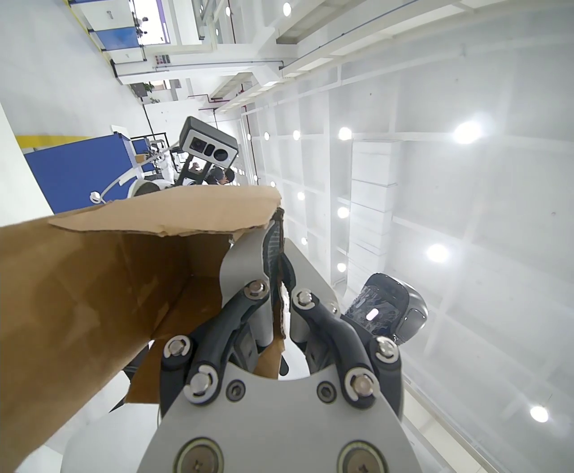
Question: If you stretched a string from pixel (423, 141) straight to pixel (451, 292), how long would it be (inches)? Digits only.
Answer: 93.2

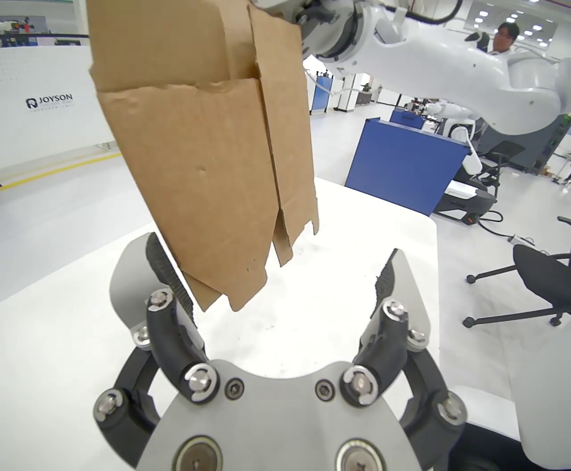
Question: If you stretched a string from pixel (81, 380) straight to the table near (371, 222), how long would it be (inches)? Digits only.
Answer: 25.3

